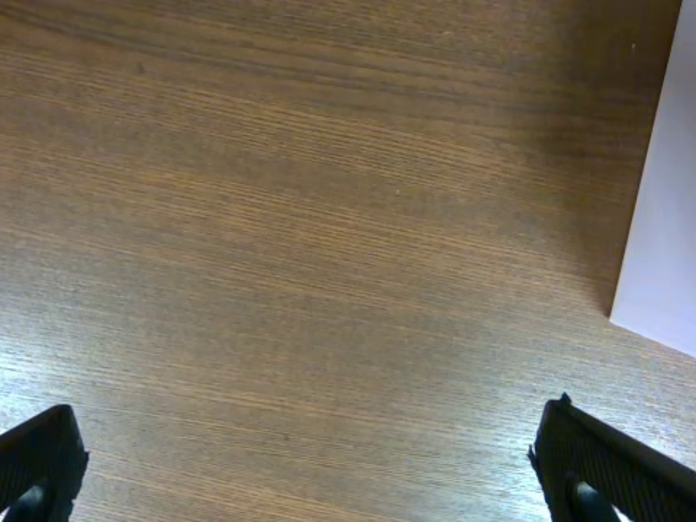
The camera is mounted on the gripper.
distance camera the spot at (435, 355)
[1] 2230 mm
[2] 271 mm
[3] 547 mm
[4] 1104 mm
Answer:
2
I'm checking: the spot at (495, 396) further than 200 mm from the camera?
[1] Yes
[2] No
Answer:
1
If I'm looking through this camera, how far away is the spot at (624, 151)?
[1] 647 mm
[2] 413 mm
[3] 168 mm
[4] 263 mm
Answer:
4
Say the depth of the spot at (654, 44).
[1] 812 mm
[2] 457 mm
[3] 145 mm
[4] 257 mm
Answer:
4
